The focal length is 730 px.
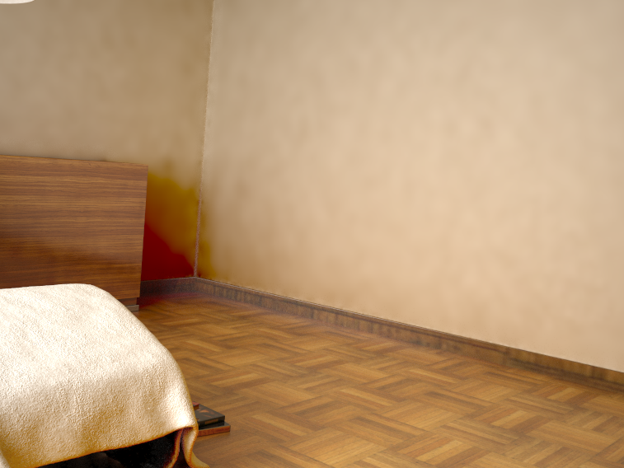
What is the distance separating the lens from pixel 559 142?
11.6ft

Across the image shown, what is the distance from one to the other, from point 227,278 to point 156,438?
3170 mm

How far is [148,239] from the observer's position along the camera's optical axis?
16.6 feet

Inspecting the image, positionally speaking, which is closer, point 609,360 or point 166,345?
point 609,360

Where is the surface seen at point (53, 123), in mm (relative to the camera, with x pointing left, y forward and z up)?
(1566, 4429, 675)

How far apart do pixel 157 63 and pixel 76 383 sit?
3440 mm

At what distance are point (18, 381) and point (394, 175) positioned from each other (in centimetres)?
277

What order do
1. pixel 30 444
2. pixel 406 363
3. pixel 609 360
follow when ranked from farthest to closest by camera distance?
pixel 406 363 > pixel 609 360 > pixel 30 444

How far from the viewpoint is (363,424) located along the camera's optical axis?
9.04 feet

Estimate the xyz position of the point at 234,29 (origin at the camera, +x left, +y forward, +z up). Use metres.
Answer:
(0.55, 5.08, 1.45)

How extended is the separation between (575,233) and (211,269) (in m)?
2.68

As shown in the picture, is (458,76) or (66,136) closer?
(458,76)

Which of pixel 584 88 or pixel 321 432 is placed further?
pixel 584 88

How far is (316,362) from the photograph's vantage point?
11.8 feet

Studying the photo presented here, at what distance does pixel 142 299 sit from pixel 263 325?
3.30 feet

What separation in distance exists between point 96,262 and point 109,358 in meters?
2.37

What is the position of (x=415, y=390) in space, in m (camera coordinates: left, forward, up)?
(-0.46, 3.24, -0.68)

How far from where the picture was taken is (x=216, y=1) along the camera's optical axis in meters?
5.20

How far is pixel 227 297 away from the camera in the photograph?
5159mm

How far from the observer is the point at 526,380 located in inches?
138

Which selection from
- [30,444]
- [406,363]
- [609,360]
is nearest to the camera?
[30,444]

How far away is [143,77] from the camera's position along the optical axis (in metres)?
4.85

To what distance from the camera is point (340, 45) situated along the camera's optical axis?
444 cm
